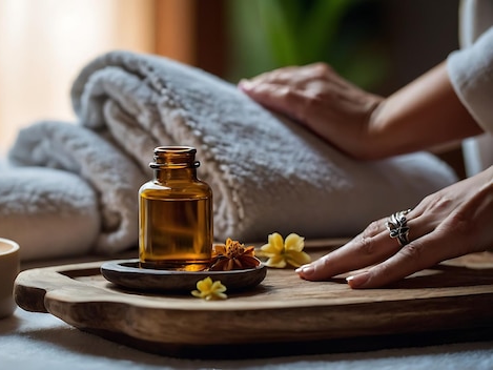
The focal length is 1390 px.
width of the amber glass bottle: 5 cm
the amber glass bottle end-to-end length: 8 cm
